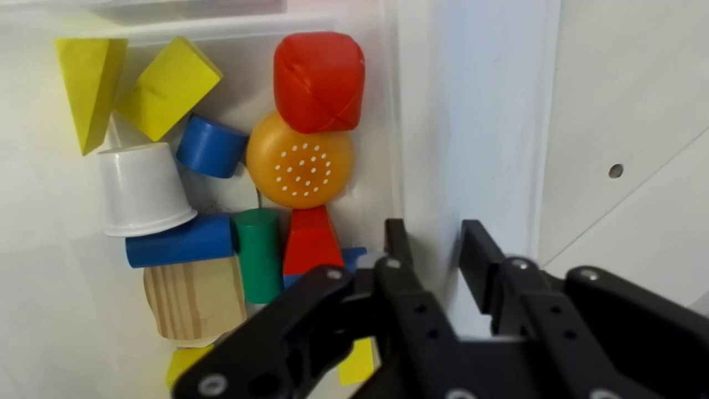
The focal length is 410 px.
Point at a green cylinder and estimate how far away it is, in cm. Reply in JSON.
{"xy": [259, 257], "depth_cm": 26.8}
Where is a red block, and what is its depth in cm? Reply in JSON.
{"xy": [319, 82], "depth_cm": 21.0}
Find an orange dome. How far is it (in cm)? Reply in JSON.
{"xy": [302, 160], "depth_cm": 25.7}
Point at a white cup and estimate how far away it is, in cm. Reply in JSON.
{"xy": [144, 189], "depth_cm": 22.2}
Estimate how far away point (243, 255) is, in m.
0.27
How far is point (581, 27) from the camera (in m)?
0.29
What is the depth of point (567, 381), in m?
0.07
